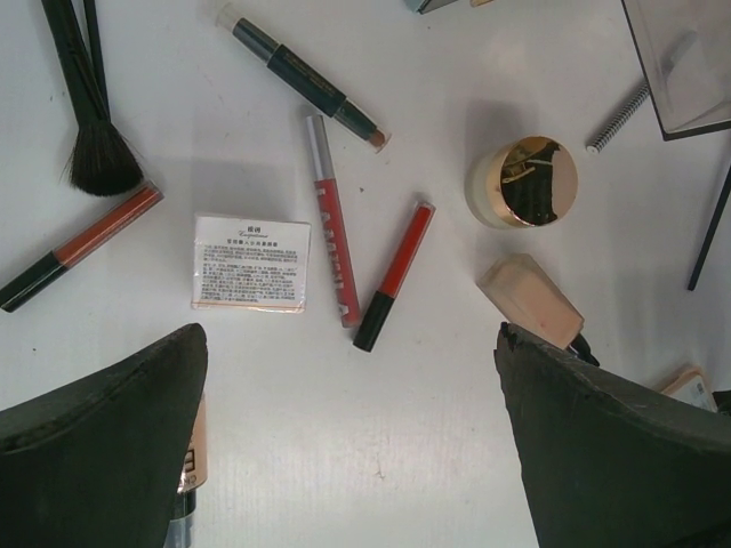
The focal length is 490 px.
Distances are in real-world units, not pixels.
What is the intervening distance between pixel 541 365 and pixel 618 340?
307mm

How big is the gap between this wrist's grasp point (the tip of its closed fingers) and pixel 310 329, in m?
0.17

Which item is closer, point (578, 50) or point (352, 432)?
point (352, 432)

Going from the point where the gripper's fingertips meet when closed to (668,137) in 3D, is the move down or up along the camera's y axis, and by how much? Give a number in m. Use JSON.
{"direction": "up", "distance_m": 0.073}

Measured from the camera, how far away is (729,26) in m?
0.16

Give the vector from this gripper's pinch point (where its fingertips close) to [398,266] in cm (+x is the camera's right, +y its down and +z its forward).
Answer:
(2.5, -2.3, 16.8)

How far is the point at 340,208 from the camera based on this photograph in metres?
0.31

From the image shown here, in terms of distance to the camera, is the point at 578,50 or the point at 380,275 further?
the point at 578,50

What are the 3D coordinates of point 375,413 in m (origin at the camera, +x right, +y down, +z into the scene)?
(0.006, 0.094, 0.328)

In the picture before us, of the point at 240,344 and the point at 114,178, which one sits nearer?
the point at 114,178

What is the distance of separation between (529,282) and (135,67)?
0.893 feet

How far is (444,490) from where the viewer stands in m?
0.34

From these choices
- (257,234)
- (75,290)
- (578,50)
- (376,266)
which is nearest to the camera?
(257,234)

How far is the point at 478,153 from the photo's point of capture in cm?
33.8

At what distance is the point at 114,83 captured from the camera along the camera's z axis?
27.6 cm

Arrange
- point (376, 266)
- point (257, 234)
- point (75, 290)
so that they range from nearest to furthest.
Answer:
point (257, 234)
point (75, 290)
point (376, 266)

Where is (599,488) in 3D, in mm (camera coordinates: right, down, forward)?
(42, 38, 87)

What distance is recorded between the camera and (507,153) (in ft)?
0.98

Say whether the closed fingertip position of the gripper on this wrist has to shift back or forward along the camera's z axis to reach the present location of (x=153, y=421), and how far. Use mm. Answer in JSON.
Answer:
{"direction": "back", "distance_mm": 41}

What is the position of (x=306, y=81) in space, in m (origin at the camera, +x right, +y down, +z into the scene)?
(-0.035, -0.114, 0.291)

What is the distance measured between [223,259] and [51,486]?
0.18 meters

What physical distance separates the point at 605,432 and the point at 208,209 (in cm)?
25.7

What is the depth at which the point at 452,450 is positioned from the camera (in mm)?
344

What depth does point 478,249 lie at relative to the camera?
1.122 ft

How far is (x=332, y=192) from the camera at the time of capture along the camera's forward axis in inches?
11.90

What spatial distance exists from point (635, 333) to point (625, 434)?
13.66 inches

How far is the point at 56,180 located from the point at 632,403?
29.6cm
